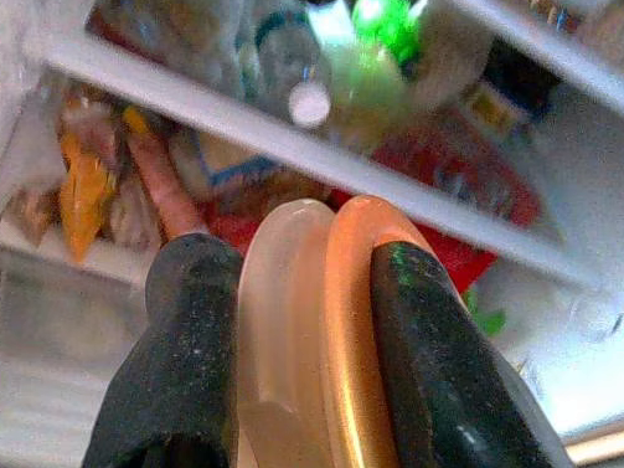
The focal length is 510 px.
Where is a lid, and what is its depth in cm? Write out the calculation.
Pixel: (310, 102)
Edges: (308, 82), (308, 127)
Size in the image = 127 - 82 = 45 px
Real size ≈ 3.2 cm
Distance from the camera = focal length · real size / size in the image = 510 · 3.2 / 45 = 36.3 cm
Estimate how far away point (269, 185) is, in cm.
52.8
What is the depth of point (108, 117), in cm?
46.1
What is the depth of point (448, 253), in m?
0.52
